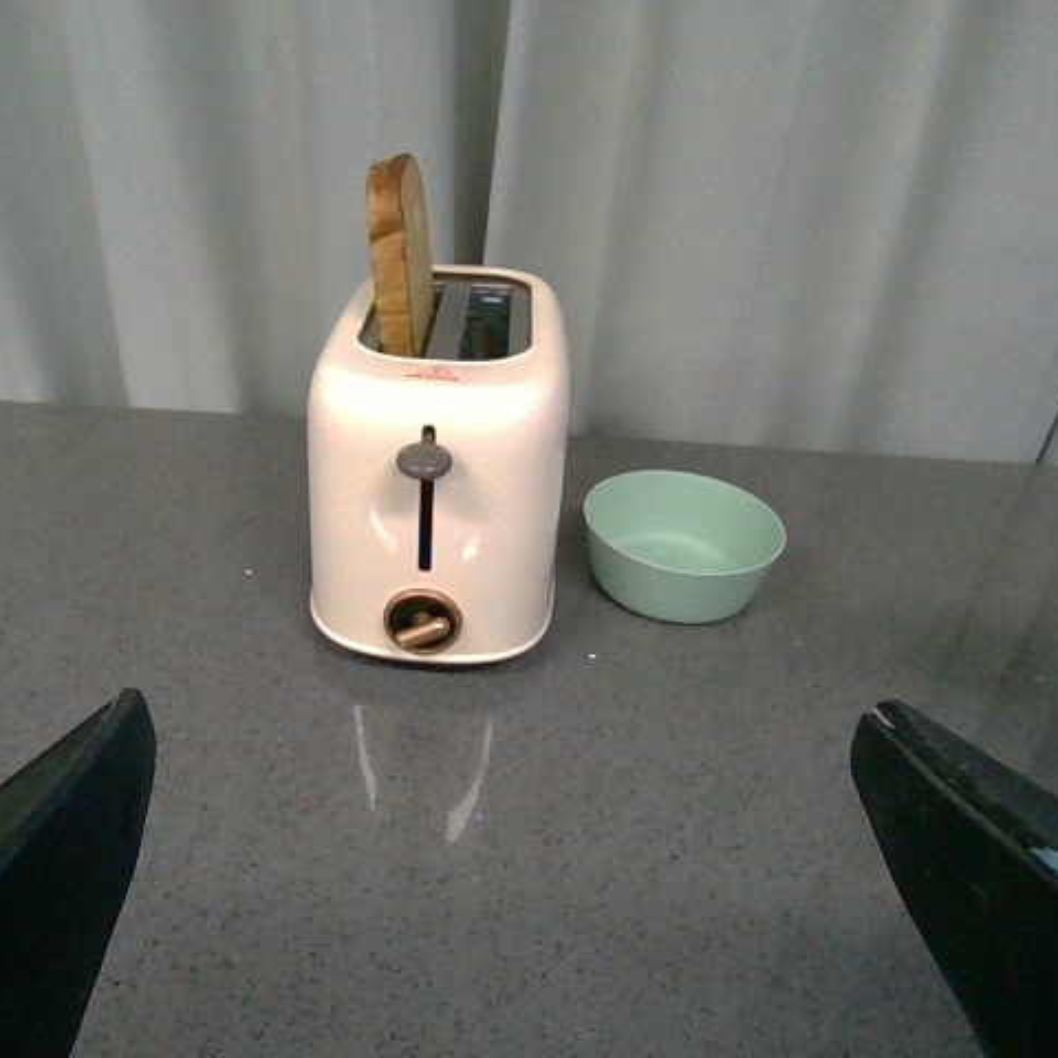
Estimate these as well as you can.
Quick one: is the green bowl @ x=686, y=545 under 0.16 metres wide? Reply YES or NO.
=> YES
